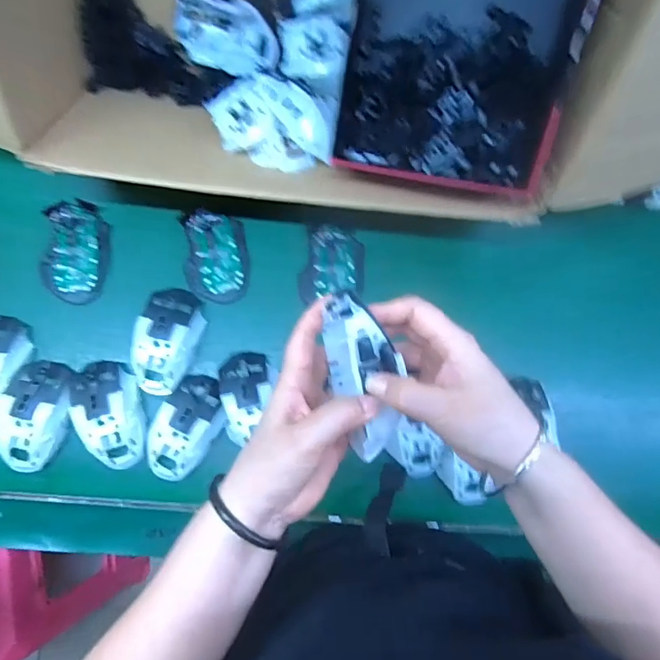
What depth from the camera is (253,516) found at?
280 millimetres

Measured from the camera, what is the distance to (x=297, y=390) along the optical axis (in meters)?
0.303

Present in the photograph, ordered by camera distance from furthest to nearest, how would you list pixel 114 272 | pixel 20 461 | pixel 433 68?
pixel 114 272
pixel 20 461
pixel 433 68

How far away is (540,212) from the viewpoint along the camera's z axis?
1.532 feet

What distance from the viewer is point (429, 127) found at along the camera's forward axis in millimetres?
458

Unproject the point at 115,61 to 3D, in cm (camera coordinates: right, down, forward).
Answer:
(-24.0, -30.0, 53.7)

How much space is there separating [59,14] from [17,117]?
14.5cm

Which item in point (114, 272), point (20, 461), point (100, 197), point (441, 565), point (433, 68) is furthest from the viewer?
point (114, 272)

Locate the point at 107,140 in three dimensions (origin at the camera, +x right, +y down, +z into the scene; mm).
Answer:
(-238, -203, 513)

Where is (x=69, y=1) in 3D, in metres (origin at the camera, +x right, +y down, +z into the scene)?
(-0.270, -0.341, 0.499)

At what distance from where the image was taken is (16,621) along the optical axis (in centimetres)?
75.7

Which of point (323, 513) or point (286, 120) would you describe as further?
point (323, 513)

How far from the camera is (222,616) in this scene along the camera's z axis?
277 millimetres

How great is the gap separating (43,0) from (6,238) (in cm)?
31.1

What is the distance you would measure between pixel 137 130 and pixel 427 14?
0.325 m

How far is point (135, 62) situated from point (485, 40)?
0.379 metres

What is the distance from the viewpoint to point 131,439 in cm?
50.5

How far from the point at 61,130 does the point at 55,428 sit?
1.021 ft

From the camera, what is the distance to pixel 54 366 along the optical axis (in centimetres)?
51.8

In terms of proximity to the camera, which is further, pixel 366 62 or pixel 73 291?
pixel 73 291

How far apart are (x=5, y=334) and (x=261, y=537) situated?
1.319ft

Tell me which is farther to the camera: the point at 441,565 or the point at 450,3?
the point at 450,3

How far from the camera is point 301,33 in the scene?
45.8cm
